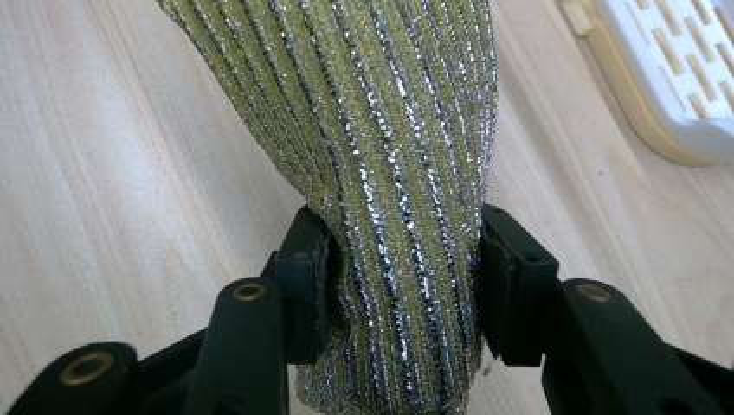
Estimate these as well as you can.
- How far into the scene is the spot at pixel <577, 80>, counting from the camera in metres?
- 0.167 m.
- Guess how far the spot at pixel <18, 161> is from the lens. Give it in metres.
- 0.131 m.
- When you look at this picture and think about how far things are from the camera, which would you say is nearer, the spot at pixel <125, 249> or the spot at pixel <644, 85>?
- The spot at pixel <125, 249>.
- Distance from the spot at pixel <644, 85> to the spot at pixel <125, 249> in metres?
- 0.213 m.
